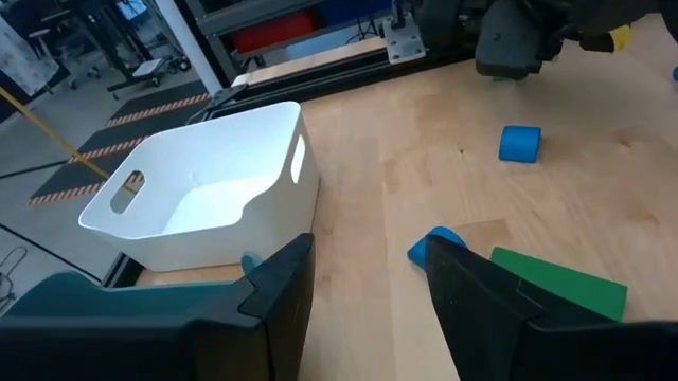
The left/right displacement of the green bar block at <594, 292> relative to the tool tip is 137 mm right.
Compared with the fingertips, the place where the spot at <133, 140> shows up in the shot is higher.
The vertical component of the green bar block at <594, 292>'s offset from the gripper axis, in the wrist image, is 66 mm down.
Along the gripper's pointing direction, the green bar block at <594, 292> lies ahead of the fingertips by 71 mm.
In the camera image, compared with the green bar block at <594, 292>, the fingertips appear higher.
